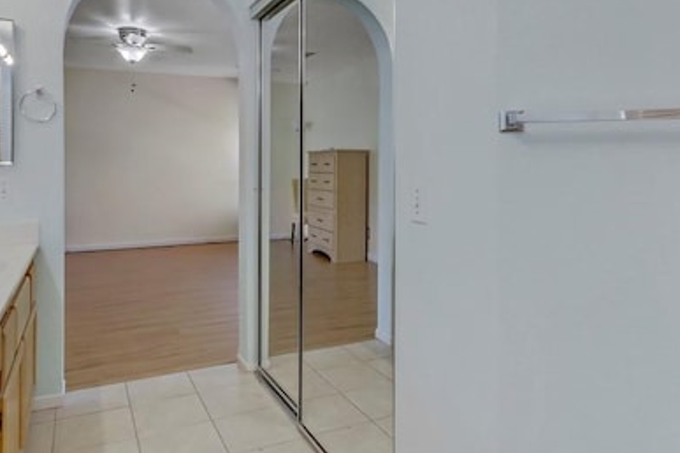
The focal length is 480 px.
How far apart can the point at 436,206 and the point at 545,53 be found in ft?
1.62

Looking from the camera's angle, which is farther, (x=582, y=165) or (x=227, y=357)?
(x=227, y=357)

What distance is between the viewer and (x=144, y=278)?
544 centimetres

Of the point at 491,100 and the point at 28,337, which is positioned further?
the point at 28,337

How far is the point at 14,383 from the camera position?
175 cm

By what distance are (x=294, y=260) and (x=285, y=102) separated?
2.87ft

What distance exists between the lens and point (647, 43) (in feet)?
3.22

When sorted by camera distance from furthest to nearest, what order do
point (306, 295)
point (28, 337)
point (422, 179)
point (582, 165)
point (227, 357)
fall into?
point (227, 357), point (306, 295), point (28, 337), point (422, 179), point (582, 165)

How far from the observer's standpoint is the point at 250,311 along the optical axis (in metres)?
3.05

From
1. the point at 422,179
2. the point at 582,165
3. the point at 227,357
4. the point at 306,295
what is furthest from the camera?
the point at 227,357

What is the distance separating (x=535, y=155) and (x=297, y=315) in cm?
182

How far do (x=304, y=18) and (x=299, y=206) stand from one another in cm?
99

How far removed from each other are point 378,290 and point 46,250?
1799 mm

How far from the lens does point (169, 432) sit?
8.01 feet

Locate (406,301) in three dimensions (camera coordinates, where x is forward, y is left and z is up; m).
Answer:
(1.56, -0.21, -0.23)

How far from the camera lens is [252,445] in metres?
2.36

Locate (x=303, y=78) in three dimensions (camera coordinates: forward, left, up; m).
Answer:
(2.45, 0.20, 0.79)

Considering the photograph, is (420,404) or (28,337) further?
(28,337)

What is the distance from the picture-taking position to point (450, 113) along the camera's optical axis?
128 cm

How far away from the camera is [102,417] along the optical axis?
2.57 metres

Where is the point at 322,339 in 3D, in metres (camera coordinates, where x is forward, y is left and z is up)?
(2.51, 0.09, -0.56)

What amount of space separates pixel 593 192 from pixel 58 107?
256cm

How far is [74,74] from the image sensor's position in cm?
660
